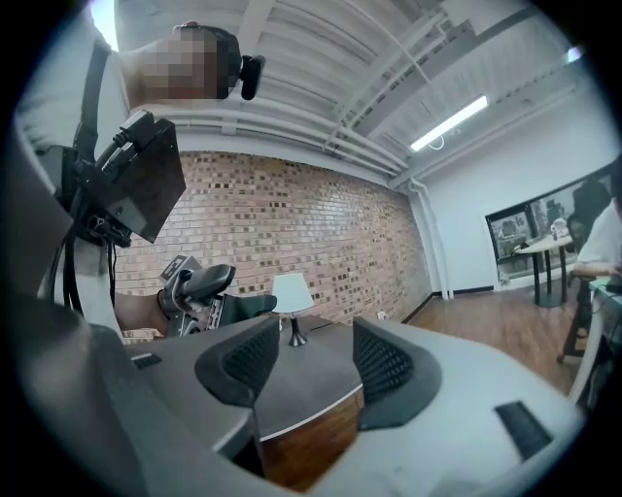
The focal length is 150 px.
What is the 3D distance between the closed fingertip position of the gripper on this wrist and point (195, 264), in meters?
0.204

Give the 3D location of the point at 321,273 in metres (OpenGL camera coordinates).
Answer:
(0.090, -0.263, -1.391)

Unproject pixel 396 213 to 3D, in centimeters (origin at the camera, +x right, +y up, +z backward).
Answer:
(151.7, 59.5, -239.6)

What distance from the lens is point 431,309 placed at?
6.505 ft

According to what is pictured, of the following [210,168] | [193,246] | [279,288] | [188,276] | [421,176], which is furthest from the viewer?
[421,176]

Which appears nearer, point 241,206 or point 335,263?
point 241,206

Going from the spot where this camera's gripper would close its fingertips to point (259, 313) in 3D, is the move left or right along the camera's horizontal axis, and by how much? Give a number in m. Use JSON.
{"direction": "left", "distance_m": 0.076}

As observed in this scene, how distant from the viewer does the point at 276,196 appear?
1359 millimetres

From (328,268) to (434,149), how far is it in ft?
8.605

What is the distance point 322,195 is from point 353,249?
728 mm

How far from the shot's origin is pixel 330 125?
1293 millimetres

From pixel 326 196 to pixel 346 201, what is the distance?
0.315 meters

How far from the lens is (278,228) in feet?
4.245

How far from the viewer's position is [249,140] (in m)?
1.350

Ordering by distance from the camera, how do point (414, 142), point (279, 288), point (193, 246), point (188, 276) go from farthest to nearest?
point (414, 142)
point (193, 246)
point (279, 288)
point (188, 276)

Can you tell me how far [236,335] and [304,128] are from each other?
1.734 meters

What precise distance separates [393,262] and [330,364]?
6.327ft

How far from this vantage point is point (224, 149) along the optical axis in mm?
1191

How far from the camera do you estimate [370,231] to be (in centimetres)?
189.8

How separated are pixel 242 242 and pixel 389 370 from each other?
1.221 metres

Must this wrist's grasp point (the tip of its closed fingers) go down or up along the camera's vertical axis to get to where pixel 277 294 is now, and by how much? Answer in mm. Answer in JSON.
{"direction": "down", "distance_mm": 180}

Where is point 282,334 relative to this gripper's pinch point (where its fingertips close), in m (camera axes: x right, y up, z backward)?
(-0.175, -0.494, -0.709)

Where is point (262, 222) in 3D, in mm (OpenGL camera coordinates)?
(-428, 204, -1236)

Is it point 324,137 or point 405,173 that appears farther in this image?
point 405,173

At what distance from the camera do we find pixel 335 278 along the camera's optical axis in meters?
1.456

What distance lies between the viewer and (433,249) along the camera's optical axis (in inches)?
91.55

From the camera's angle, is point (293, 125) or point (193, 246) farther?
point (293, 125)
